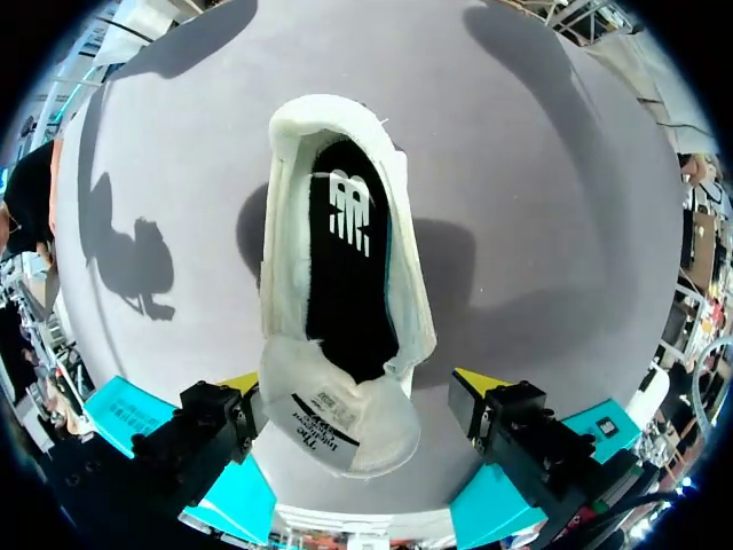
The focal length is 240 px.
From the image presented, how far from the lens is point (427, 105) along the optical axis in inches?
6.62

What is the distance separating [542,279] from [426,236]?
0.14 m

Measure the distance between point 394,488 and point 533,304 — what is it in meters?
0.40

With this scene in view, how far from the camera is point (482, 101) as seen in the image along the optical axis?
0.532 ft

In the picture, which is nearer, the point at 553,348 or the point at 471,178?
the point at 471,178

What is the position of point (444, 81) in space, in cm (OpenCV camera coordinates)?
(7.5, -18.5, 15.9)

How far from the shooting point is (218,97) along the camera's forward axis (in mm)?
163

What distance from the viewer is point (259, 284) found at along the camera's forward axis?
0.717 ft

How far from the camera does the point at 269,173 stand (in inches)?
7.44

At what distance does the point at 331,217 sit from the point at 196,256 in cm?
16.4

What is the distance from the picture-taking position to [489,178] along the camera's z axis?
18.4 centimetres

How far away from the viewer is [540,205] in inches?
7.40

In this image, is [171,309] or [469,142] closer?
[469,142]

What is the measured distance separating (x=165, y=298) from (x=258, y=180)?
19.3cm

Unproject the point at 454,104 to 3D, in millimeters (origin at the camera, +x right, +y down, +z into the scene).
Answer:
(81, -159, 166)

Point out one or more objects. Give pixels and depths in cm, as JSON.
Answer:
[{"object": "shoe", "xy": [344, 262], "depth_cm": 16.9}]

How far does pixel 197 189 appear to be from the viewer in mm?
192

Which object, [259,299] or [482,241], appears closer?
[482,241]
